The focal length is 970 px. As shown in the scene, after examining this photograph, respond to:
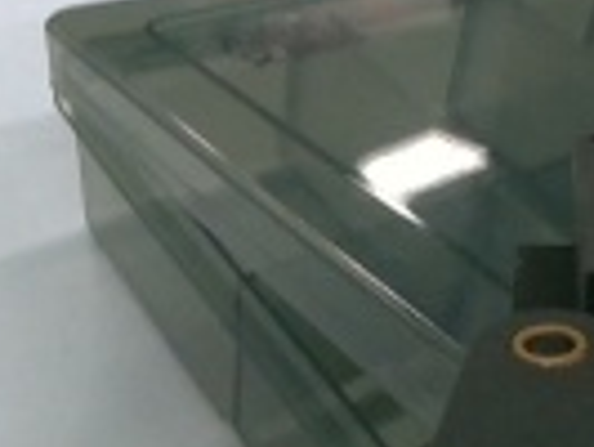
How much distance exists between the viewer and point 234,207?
0.154 m

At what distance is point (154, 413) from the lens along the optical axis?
181 mm

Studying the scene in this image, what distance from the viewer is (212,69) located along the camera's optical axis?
185mm

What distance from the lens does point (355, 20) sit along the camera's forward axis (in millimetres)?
205

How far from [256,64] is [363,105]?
2.1cm

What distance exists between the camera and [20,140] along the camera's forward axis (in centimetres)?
23.5

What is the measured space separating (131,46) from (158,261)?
0.039 meters

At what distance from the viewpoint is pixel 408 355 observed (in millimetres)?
118

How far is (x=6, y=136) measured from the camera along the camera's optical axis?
9.28 inches

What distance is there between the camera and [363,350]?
0.425ft

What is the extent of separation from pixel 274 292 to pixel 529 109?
73 mm

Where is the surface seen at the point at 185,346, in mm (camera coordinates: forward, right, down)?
(185, -19, 22)

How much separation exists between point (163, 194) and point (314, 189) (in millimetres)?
29

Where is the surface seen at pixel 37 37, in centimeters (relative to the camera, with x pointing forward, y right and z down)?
(26.7, -6.3, -4.7)

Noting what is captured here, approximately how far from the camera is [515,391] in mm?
64

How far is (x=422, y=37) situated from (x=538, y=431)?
0.505ft

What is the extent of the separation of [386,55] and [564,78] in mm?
40

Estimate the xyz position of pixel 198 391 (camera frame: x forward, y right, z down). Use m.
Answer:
(0.185, -0.016, 0.030)
